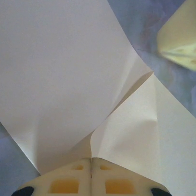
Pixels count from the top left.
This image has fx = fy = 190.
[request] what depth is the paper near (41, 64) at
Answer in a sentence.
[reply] The paper near (41, 64) sits about 99 mm away.
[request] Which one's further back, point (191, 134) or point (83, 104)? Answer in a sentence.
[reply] Point (191, 134) is the more distant one.
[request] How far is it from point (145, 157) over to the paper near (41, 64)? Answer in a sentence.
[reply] The distance is about 82 mm.
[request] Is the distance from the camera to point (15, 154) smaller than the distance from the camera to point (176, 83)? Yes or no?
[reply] yes
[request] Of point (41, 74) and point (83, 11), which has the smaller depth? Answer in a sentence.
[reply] Point (41, 74) is closest.
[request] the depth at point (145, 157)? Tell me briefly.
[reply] 117 mm or so.
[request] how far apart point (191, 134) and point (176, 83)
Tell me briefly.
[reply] Around 40 mm, point to point.
